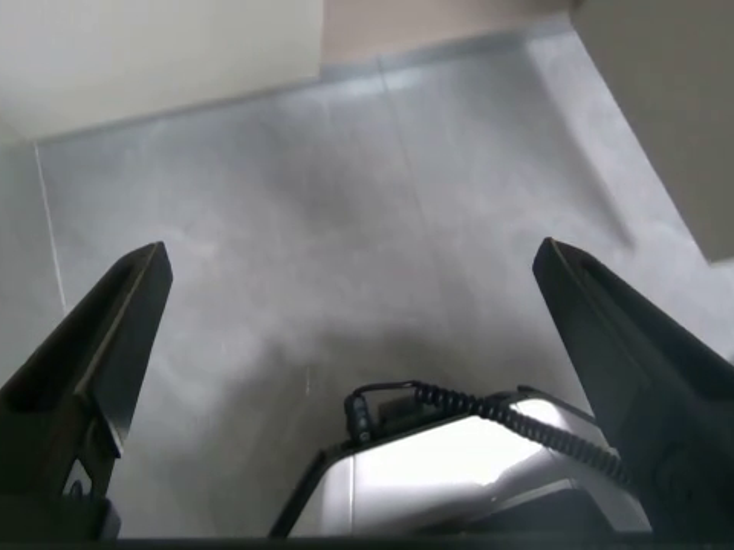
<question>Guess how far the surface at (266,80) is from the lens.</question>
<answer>about 675 mm</answer>
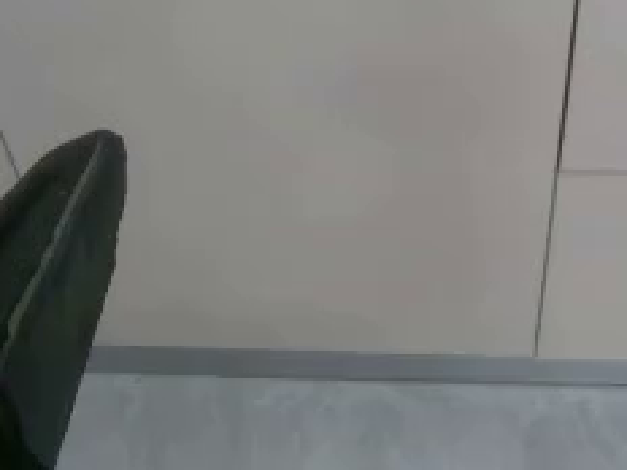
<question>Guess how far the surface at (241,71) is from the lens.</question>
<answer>about 628 mm</answer>
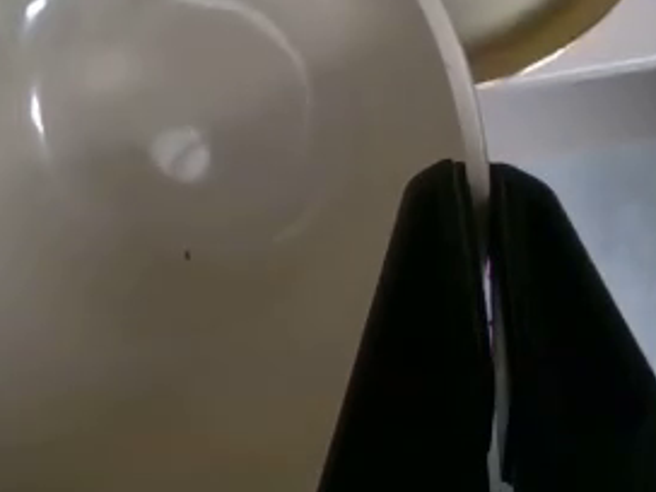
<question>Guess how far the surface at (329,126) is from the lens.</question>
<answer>about 174 mm</answer>
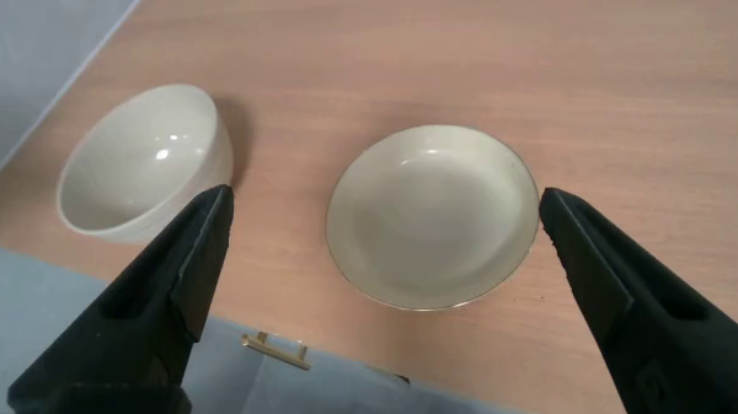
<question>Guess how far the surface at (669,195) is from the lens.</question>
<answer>about 272 mm</answer>
